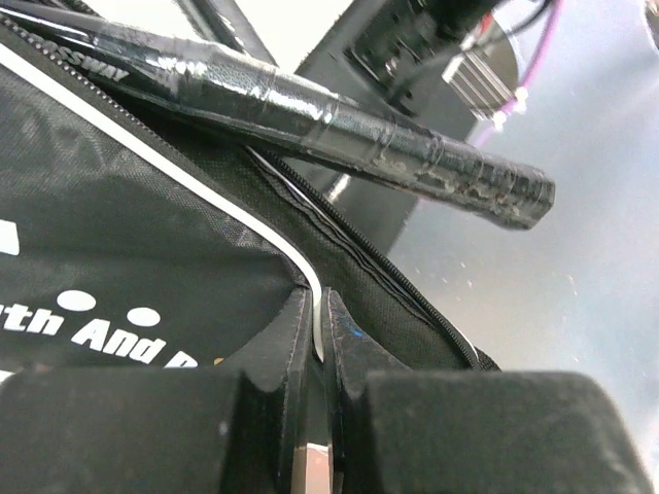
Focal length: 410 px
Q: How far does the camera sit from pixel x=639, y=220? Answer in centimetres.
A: 42
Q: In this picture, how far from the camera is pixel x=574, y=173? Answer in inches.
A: 15
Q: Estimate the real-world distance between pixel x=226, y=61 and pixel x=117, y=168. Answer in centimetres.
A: 5
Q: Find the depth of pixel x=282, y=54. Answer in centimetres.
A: 25
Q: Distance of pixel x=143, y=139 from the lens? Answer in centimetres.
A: 12
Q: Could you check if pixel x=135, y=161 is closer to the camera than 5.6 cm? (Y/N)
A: N
